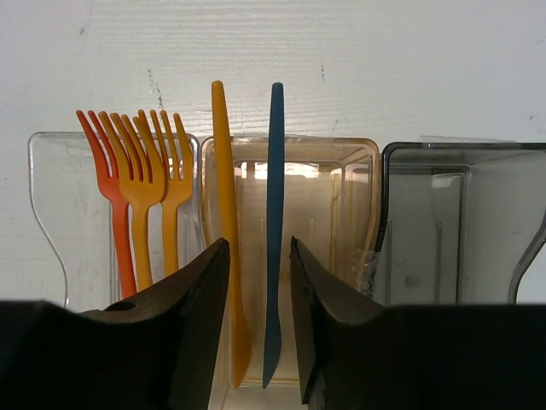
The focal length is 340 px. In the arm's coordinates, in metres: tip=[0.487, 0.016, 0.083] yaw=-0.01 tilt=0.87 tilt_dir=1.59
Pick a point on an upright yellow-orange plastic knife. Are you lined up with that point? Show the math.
Upright yellow-orange plastic knife: pixel (223, 171)
Spot straight below the gripper: (267, 234)
Error right in the image ≈ -0.016 m
Error up in the image ≈ 0.034 m
Image right, in the arm's axes = (cos(yaw), sin(yaw)) = (cos(-0.01), sin(-0.01)) = (1.000, -0.010)
Image up, in the arm's axes = (-sin(yaw), cos(yaw)) = (0.010, 1.000)
Move = error right × image right + error up × image up = -0.016 × (1.000, -0.010) + 0.034 × (0.010, 1.000) = (-0.016, 0.034) m
New position = tip + move = (0.487, 0.016) + (-0.016, 0.034) = (0.471, 0.050) m
Distance to move = √((-0.016)² + 0.034²) = 0.038 m
Lined up (within 0.02 m)? 0.038 ≥ 0.02, so no
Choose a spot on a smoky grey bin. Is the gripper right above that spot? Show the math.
Smoky grey bin: pixel (461, 213)
Spot straight below the gripper: (267, 234)
Error right in the image ≈ 0.124 m
Error up in the image ≈ 0.015 m
Image right, in the arm's axes = (cos(yaw), sin(yaw)) = (cos(-0.01), sin(-0.01)) = (1.000, -0.010)
Image up, in the arm's axes = (-sin(yaw), cos(yaw)) = (0.010, 1.000)
Move = error right × image right + error up × image up = 0.124 × (1.000, -0.010) + 0.015 × (0.010, 1.000) = (0.124, 0.014) m
New position = tip + move = (0.487, 0.016) + (0.124, 0.014) = (0.611, 0.030) m
Distance to move = √(0.124² + 0.014²) = 0.125 m
Lined up (within 0.02 m)? 0.125 ≥ 0.02, so no
